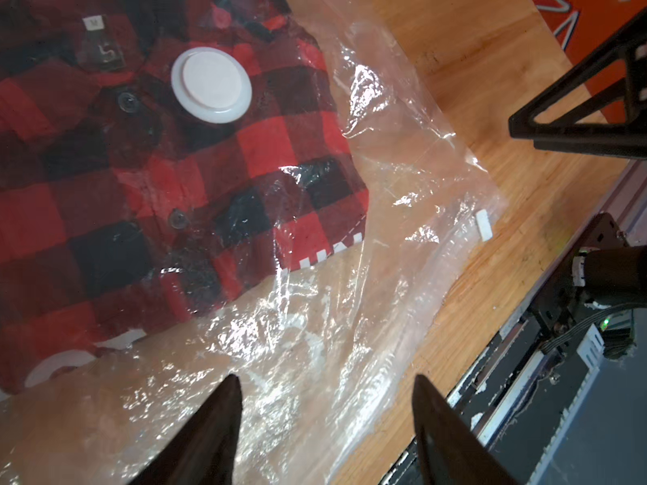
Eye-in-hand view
- What's the range from the camera to the vacuum bag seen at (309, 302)?
- 23.5 centimetres
- Is the white valve disc higher or lower than the gripper's aim point in the wrist camera, and by what distance?
- Up by 8.9 centimetres
- For a straight-on approach to the red-and-black plaid shirt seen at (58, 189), what lateral and vertical repositioning does the gripper need first?
- Left by 15.6 centimetres, up by 3.9 centimetres
- Looking down the gripper's axis, how far ahead of the tips is the red-and-black plaid shirt?
- 9.2 centimetres
- Which way should the end effector shift to line up with the white valve disc, left or right?
- Left
- Is the vacuum bag leftwards compared to the claw? Return a boolean.
- True
- How far ahead, along the approach direction, is the white valve disc from the gripper fingers?
- 14.4 centimetres
